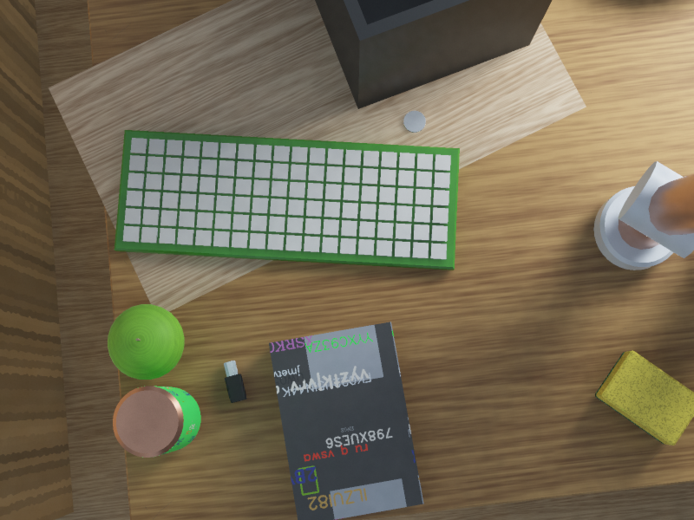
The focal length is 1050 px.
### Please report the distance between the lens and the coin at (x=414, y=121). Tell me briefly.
That's 113.2 cm.

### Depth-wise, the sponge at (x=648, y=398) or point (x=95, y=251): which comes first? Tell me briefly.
That's the sponge at (x=648, y=398).

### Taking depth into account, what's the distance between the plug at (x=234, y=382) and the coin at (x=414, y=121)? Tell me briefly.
It's about 33.7 cm.

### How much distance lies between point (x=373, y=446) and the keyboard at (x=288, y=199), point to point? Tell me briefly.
Around 27.2 cm, point to point.

